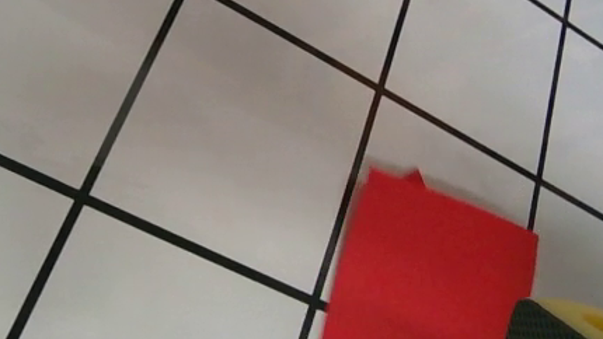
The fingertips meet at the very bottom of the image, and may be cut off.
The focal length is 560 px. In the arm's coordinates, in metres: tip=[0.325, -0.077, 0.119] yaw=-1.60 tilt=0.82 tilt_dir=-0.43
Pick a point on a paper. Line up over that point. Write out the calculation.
Paper: at (431, 315)
Where the gripper would land: (114, 299)
Gap right in the picture: about 0.134 m
Gap up in the picture: about -0.008 m
Picture right, in the arm's axes = (cos(yaw), sin(yaw)) = (cos(-1.60), sin(-1.60)) = (-0.029, -1.000)
Picture up, in the arm's axes = (-sin(yaw), cos(yaw)) = (1.000, -0.029)
Move = gap right * picture right + gap up * picture up = 0.134 * (-0.029, -1.000) + (-0.008) * (1.000, -0.029) = (-0.012, -0.134) m
New position = tip + move = (0.325, -0.077) + (-0.012, -0.134) = (0.313, -0.211) m
Distance to move = sqrt((-0.012)^2 + (-0.134)^2) = 0.135 m
Lined up already (within 0.02 m)? 0.135 >= 0.02, so no
